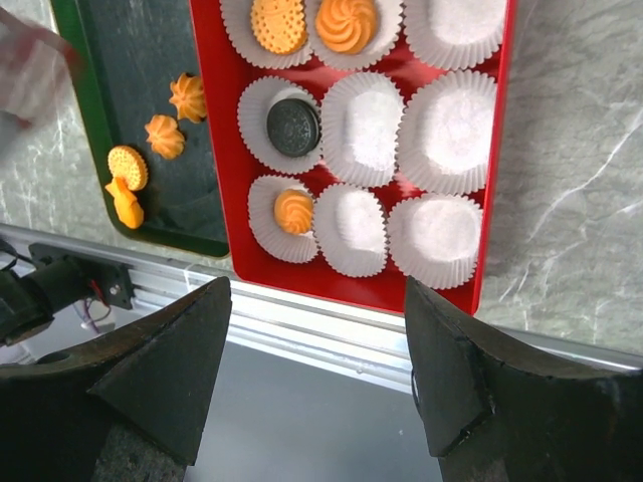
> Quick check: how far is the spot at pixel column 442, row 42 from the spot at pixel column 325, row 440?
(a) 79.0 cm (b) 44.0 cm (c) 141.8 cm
b
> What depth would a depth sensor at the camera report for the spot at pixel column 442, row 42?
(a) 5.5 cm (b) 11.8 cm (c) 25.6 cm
c
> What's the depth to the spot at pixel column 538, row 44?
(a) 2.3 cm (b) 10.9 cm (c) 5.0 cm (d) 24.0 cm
d
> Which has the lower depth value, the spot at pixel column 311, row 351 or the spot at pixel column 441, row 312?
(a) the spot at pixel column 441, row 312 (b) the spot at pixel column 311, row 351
a
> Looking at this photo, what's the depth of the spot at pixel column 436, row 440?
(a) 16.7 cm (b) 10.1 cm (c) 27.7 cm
b
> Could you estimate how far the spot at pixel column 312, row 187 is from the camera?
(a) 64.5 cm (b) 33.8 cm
b
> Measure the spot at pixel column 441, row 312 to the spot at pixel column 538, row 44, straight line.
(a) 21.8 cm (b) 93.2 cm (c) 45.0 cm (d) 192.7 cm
a
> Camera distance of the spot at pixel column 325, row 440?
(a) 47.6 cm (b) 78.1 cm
a
